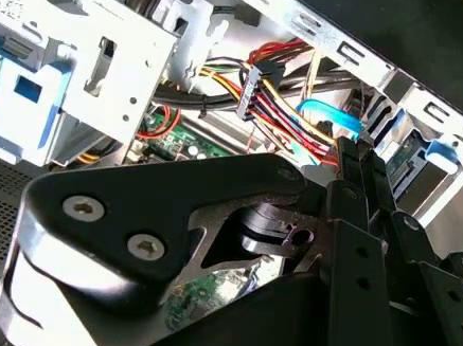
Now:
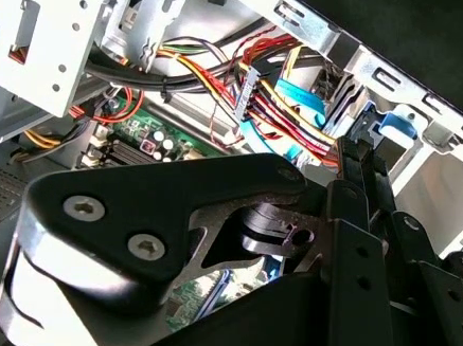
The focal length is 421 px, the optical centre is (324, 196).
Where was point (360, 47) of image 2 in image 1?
[414, 83]
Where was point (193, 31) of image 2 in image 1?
[230, 52]
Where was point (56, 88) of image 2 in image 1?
[126, 118]
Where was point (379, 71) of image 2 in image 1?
[431, 105]
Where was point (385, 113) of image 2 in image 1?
[430, 141]
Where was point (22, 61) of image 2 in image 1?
[96, 94]
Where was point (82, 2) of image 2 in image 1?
[155, 41]
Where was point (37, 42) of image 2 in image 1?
[111, 77]
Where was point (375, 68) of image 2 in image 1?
[427, 102]
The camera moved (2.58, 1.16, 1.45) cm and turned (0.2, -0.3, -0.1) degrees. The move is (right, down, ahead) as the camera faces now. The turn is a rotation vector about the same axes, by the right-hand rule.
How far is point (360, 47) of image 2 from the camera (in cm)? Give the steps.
Match in image 1: (414, 83)
Lens distortion: small
With the camera's turn undone = (414, 83) rotated by (-0.2, 0.3, 0.1) degrees = (416, 85)
Shift in x = 416 - 360 = 56 px
Pixels from centre = 416 - 324 = 92 px
Depth = (focal length * move right - pixels from centre * move ahead) / shift = (421 * 2.58 - 92 * 1.45) / 56 = (1086.18 - 133.4) / 56 = 952.78 / 56 = 17.0 cm
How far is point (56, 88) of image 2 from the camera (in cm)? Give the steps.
Match in image 1: (126, 118)
Lens distortion: small
With the camera's turn undone = (126, 118) rotated by (-0.2, 0.3, 0.1) degrees = (129, 119)
Shift in x = 129 - 56 = 73 px
Pixels from centre = 129 - 324 = -195 px
Depth = (focal length * move right - pixels from centre * move ahead) / shift = (421 * 2.58 - (-195) * 1.45) / 73 = (1086.18 - (-282.75)) / 73 = 1368.93 / 73 = 18.8 cm
